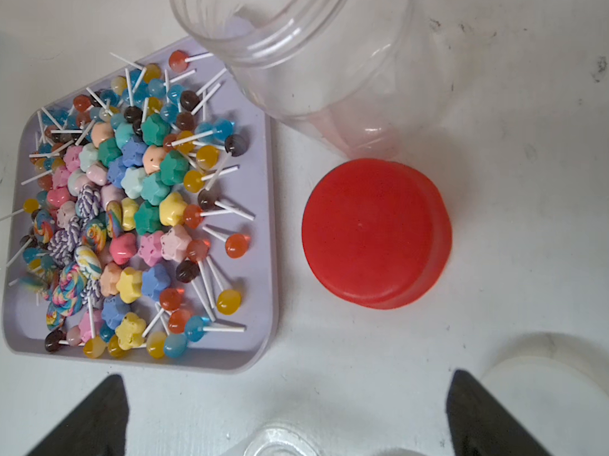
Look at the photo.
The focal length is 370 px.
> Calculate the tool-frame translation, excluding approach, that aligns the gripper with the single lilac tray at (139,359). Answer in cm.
Left by 9.7 centimetres / down by 12.9 centimetres
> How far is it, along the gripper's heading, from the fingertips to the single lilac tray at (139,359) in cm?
11.8 centimetres
